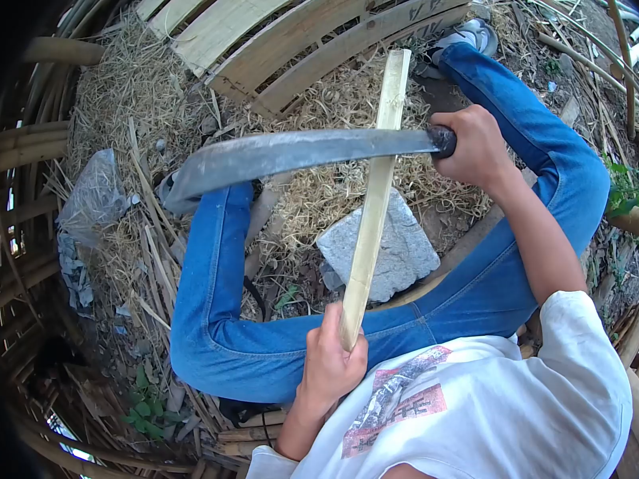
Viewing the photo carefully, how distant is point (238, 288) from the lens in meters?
0.433

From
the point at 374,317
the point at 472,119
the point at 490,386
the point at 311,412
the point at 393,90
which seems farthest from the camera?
the point at 374,317

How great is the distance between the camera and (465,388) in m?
0.179

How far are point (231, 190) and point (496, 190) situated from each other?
458 mm

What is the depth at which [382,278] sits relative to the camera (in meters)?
0.486

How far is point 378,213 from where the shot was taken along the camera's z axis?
24.6cm

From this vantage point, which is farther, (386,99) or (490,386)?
(386,99)

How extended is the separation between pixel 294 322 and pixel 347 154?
29.2 cm

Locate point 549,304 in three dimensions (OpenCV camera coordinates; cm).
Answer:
(27.6, 7.8, 19.2)

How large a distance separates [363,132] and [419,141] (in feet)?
0.201

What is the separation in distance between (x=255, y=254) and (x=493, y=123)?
1.791ft

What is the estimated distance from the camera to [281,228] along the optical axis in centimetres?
55.2

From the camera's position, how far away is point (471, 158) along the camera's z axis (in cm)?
21.4

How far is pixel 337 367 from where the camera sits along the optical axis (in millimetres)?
251

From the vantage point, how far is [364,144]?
0.682ft

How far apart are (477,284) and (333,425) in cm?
30.0

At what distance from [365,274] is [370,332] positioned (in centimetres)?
16.3

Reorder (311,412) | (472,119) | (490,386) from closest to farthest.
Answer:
1. (490,386)
2. (472,119)
3. (311,412)

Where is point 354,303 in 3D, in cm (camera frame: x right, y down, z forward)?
(4.0, 7.3, 27.1)

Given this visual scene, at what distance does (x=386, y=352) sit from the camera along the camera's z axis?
0.359 meters

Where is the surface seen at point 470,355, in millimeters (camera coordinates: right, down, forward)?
(221, 174, 285)

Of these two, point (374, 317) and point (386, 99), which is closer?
point (386, 99)

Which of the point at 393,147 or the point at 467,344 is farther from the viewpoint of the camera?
the point at 467,344
